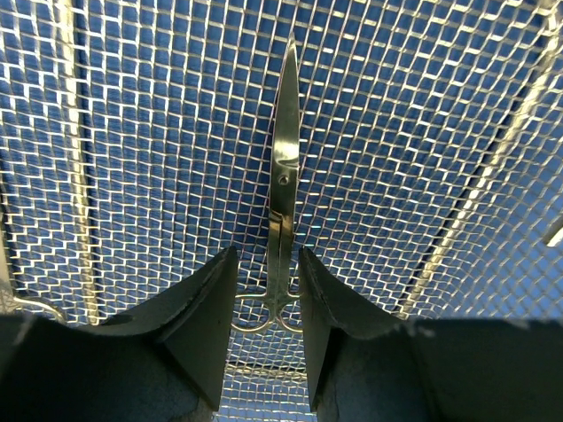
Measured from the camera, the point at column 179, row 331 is 65 mm away.
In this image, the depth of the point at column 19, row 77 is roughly 112 mm.
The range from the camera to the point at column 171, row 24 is 105 mm.
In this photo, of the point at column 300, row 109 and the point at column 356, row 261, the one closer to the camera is the point at column 300, row 109.
